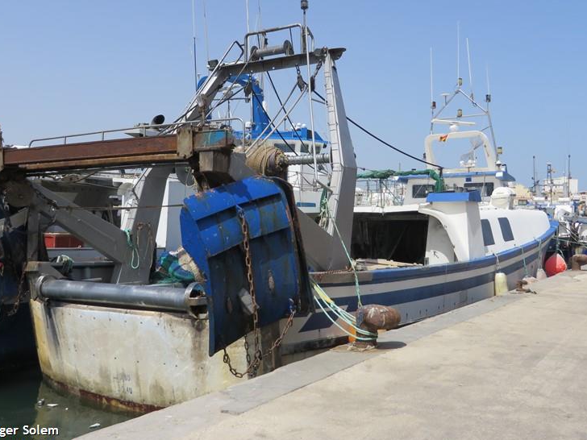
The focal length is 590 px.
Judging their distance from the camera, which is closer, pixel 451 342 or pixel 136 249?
pixel 451 342

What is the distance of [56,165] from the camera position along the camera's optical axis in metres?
7.30

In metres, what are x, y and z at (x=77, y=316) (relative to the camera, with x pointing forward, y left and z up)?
(7.35, 2.71, -1.21)

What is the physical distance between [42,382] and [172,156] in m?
4.44

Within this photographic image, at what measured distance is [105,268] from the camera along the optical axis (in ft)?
32.4

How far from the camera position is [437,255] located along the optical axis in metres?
12.3

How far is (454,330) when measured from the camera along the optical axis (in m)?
7.73

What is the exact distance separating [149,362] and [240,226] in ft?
7.10

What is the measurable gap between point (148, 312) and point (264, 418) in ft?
9.53

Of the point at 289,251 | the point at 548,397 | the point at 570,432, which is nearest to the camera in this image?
the point at 570,432

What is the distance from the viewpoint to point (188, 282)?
813cm

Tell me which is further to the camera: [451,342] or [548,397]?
[451,342]

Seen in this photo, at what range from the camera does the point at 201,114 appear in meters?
6.38

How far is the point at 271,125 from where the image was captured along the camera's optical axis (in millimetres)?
8946

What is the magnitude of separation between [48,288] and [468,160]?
46.8 ft

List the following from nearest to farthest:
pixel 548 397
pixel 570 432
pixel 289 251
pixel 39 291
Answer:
pixel 570 432, pixel 548 397, pixel 289 251, pixel 39 291

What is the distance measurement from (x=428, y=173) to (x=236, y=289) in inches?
307

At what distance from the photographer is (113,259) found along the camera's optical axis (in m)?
8.37

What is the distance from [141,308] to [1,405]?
258cm

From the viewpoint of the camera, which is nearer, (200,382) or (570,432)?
(570,432)

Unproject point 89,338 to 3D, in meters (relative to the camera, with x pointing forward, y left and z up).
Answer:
(7.29, 2.55, -1.48)

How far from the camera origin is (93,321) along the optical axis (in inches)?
283

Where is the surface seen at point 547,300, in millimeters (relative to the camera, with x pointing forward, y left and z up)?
(10502, -4539, -1431)
